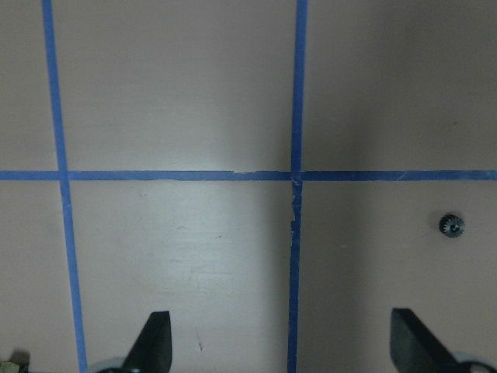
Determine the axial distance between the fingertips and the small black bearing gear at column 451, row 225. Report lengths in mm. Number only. 203
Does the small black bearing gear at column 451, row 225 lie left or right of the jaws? right
